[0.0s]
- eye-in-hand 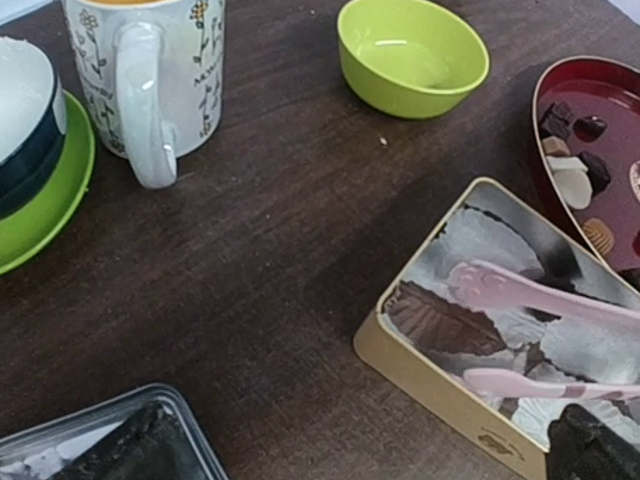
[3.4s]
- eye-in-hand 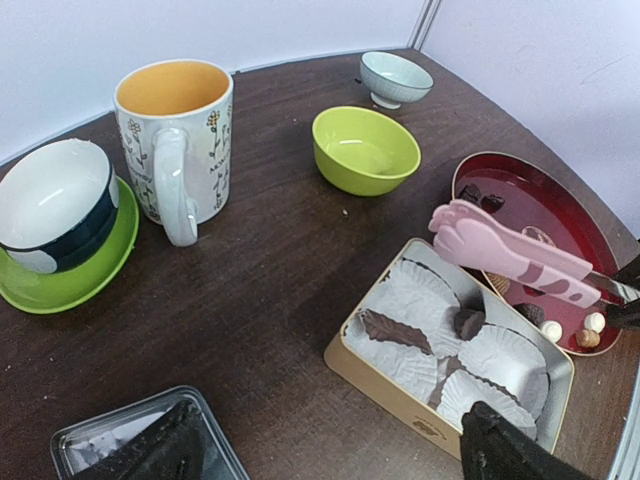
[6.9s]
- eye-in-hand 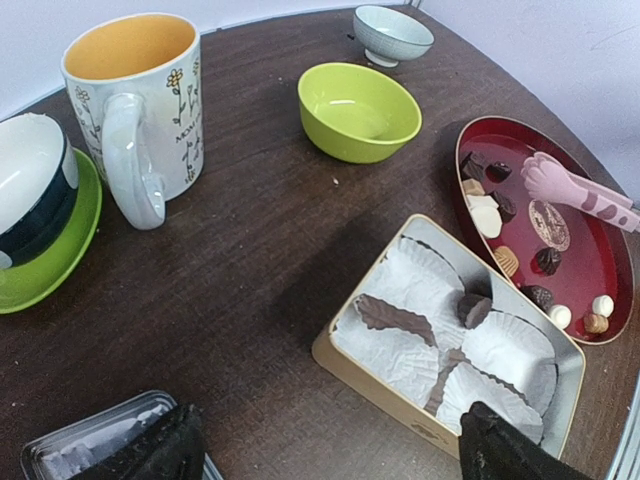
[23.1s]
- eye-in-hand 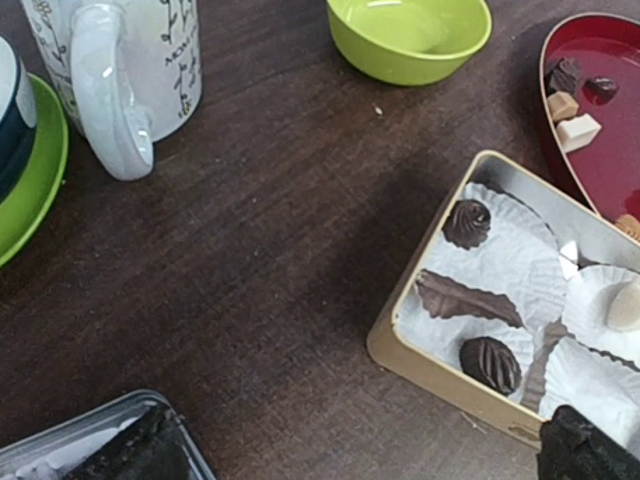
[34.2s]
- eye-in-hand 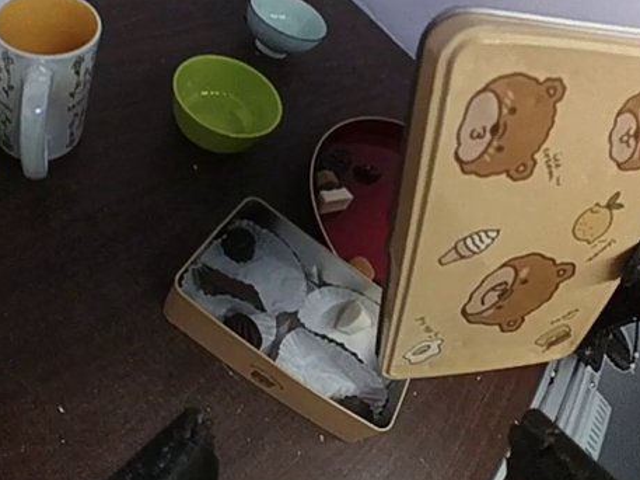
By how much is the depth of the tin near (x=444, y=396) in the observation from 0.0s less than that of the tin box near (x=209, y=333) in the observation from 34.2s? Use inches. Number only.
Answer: 4.2
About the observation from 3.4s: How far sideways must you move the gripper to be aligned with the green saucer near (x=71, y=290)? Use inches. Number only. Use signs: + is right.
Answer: -8.2
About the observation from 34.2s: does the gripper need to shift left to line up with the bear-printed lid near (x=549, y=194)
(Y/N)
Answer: N.
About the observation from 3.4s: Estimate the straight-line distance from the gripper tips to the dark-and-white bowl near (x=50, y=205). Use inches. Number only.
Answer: 11.4
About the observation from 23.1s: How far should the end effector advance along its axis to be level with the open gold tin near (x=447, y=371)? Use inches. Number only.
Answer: 2.8
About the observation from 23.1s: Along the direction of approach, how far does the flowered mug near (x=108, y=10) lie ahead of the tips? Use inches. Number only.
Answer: 4.3
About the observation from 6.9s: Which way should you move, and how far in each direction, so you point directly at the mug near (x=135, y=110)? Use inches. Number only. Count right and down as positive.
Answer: -3.8, -3.6
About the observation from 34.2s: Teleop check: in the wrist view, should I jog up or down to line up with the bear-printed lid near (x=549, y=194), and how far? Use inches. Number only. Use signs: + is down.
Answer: -0.7
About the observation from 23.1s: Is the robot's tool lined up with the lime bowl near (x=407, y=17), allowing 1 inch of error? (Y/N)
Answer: N.
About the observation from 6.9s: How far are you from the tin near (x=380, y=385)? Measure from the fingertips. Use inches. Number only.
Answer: 3.4
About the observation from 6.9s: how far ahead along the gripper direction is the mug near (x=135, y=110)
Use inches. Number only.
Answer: 3.5
